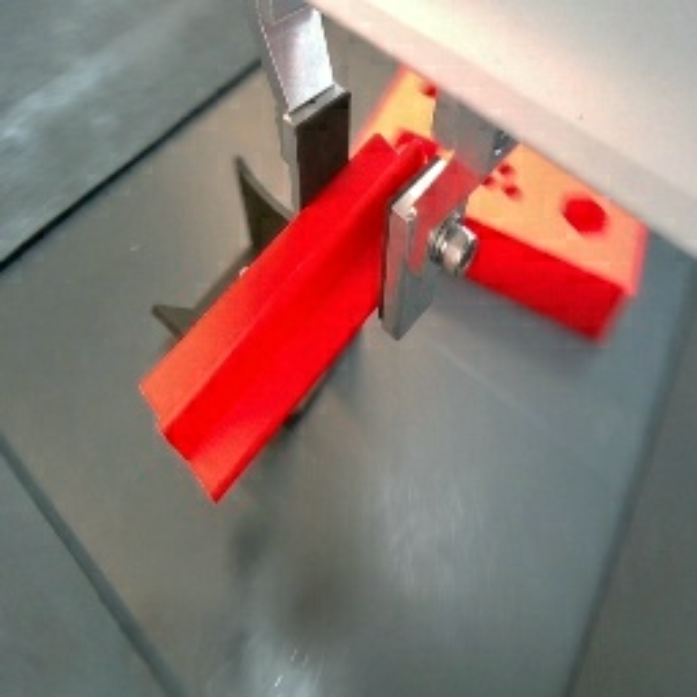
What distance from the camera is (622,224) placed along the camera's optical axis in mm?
324

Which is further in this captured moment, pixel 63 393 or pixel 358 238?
pixel 63 393

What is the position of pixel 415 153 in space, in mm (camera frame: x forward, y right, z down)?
(142, 25, -49)

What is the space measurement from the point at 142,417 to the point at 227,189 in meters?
0.196

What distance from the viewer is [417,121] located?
1.265 ft

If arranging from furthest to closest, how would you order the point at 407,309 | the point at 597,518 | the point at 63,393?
the point at 63,393 > the point at 597,518 > the point at 407,309

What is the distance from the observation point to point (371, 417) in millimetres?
314

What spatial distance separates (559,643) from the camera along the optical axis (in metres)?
0.247

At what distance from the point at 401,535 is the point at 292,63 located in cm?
22.2

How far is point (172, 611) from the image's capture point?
0.851 feet

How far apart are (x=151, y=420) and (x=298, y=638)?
0.525ft

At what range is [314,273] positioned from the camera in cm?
13.0

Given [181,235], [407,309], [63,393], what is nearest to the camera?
[407,309]

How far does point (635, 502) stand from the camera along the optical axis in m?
0.274

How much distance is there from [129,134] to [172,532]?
32.2 cm

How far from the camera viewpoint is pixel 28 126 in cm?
39.4

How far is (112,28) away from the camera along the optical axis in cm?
43.5

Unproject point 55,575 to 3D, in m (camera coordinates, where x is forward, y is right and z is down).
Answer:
(0.252, -0.171, 0.102)

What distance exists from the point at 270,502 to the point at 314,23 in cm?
22.4

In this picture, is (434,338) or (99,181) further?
(99,181)

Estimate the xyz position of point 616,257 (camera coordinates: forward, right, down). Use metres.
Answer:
(0.310, 0.203, -0.050)

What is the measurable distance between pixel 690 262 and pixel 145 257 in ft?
1.599

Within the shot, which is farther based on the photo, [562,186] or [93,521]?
[562,186]
